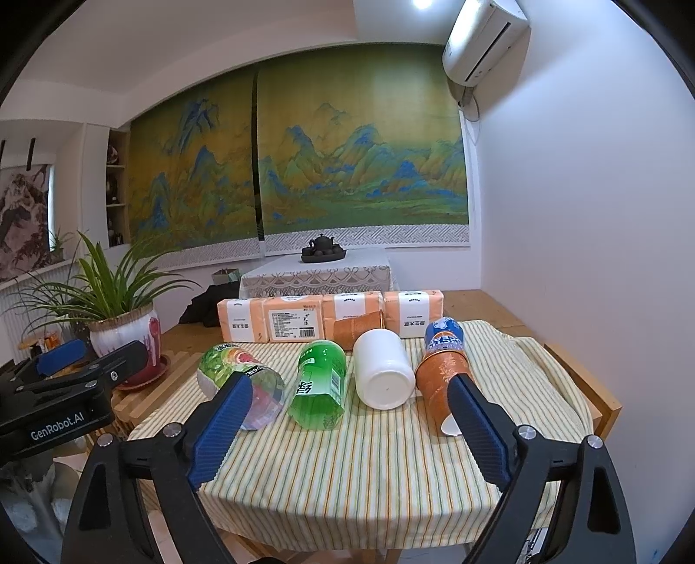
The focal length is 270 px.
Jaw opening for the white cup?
approximately 0.068 metres
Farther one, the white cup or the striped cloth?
the white cup
